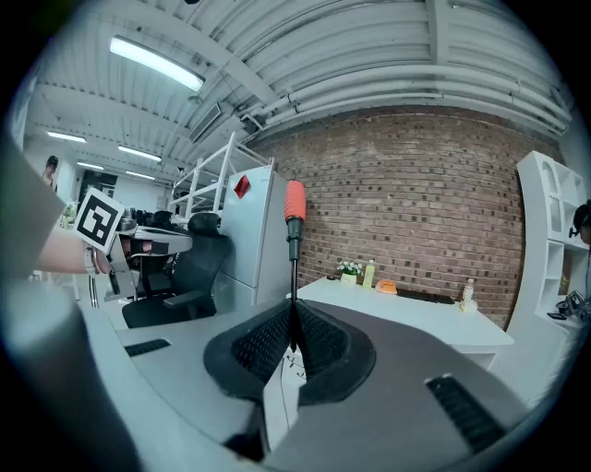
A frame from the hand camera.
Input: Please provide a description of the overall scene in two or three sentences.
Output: The photo shows an indoor workspace through a wide-angle lens, with a gripper in the foreground holding a tool that has a red and black handle. Behind it are a brick wall, a white table bearing several small items, a pale refrigerator-like cabinet and a black office chair. The ceiling is white, with exposed pipes and fluorescent lights.
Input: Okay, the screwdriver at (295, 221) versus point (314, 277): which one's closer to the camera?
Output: the screwdriver at (295, 221)
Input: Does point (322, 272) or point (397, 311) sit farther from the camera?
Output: point (322, 272)
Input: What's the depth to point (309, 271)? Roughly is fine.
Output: 132 centimetres
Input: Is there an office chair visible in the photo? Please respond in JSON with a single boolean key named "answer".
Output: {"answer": true}
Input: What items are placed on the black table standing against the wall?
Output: The table against the wall is white rather than black, and it holds a small potted plant, bottles and an orange object, among other items.
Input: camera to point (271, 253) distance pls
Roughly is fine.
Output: 101 centimetres
